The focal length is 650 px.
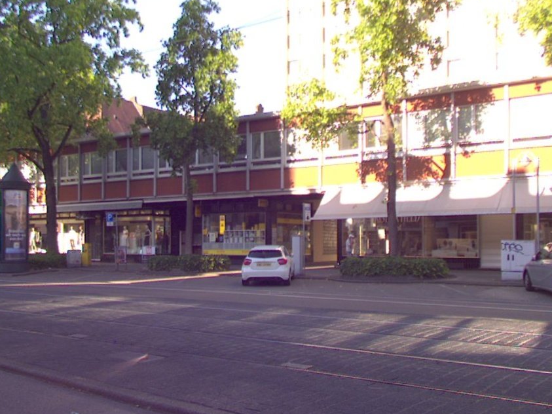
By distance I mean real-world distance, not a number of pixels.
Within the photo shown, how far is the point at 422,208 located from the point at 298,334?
799 inches

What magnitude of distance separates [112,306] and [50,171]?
25.6 m

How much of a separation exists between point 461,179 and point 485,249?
3585mm

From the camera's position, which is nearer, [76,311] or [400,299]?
[76,311]

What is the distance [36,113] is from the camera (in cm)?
3492

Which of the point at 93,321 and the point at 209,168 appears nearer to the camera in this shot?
the point at 93,321

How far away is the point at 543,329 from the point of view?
10.5m

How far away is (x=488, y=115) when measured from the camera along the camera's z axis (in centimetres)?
2852

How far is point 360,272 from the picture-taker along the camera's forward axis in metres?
25.1

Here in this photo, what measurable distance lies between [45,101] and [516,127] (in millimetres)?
23495

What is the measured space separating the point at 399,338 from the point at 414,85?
61.6ft

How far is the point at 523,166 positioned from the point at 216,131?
1540 centimetres

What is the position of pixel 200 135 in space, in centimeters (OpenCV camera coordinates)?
(-399, -361, 3411)

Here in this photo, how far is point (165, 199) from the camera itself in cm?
3834

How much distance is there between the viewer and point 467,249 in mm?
31417

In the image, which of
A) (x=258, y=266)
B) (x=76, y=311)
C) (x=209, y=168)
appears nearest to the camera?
(x=76, y=311)

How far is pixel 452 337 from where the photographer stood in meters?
9.39

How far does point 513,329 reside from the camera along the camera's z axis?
10.4 m

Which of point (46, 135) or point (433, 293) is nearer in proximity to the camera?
point (433, 293)

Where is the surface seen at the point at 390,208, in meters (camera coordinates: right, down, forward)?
(4.54, 0.06, 26.39)

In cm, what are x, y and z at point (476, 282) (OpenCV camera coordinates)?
(707, 263, 2358)

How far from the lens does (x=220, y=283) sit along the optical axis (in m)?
25.7

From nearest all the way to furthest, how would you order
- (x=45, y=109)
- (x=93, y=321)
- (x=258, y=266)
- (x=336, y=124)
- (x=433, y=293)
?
(x=93, y=321)
(x=433, y=293)
(x=258, y=266)
(x=336, y=124)
(x=45, y=109)
